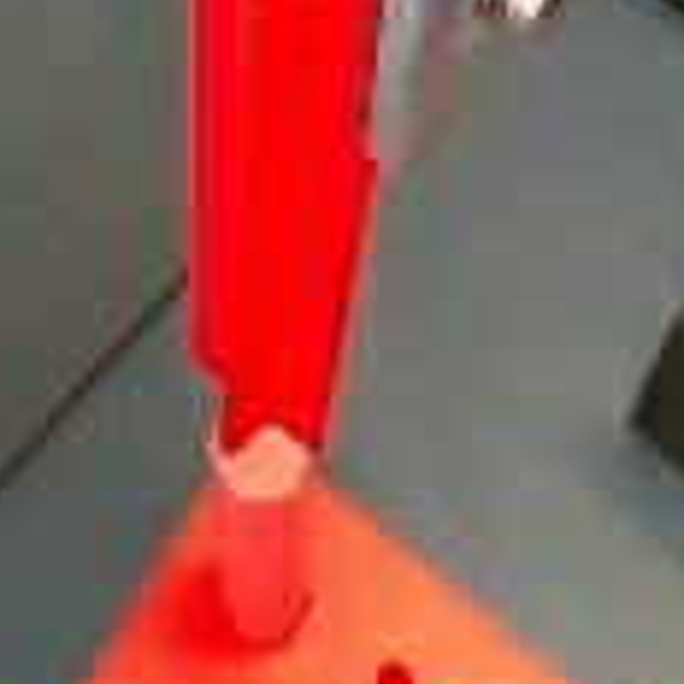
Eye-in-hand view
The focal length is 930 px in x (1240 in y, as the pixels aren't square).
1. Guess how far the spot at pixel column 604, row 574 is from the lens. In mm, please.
I'd estimate 449 mm.
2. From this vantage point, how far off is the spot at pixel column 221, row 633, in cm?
Looks like 37.5 cm.
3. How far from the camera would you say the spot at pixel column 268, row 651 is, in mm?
Approximately 373 mm.
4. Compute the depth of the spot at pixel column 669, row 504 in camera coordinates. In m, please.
I'd estimate 0.466 m.
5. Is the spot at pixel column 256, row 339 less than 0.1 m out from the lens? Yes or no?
no
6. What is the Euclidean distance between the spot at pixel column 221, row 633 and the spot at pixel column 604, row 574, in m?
0.185 m
